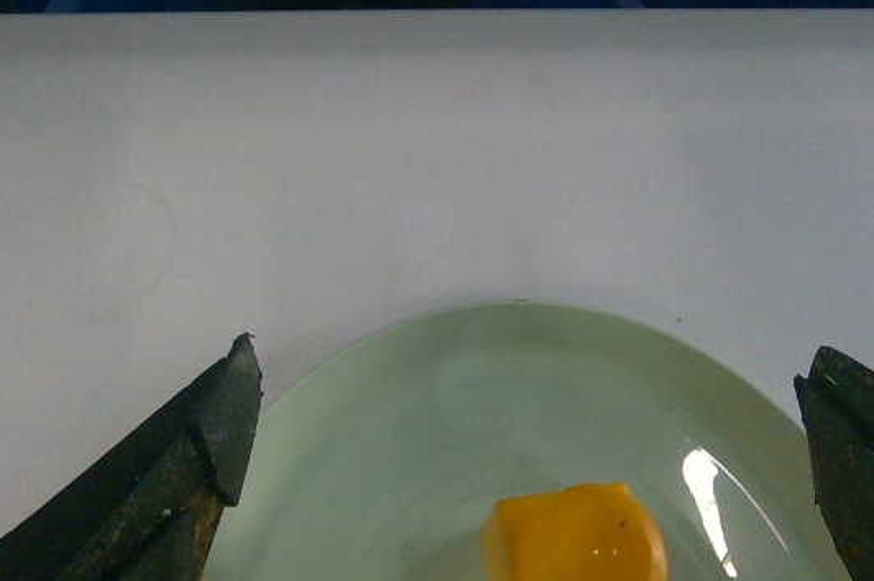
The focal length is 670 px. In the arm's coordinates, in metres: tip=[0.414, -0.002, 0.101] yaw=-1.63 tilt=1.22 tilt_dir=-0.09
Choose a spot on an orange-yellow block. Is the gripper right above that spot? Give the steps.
Orange-yellow block: pixel (579, 547)
Going straight down, the gripper lands at: (494, 494)
Offset right in the picture ~ 0.015 m
Offset up in the picture ~ -0.013 m
Picture right, in the arm's axes = (cos(yaw), sin(yaw)) = (cos(-1.63), sin(-1.63)) = (-0.059, -0.998)
Picture up, in the arm's axes = (-sin(yaw), cos(yaw)) = (0.998, -0.059)
Move = offset right * picture right + offset up * picture up = 0.015 * (-0.059, -0.998) + (-0.013) * (0.998, -0.059) = (-0.014, -0.014) m
Goal = tip + move = (0.414, -0.002) + (-0.014, -0.014) = (0.400, -0.016) m
Length of the move = sqrt((-0.014)**2 + (-0.014)**2) = 0.01980 m
Lined up (within 0.02 m)? 0.01980 < 0.02, so yes
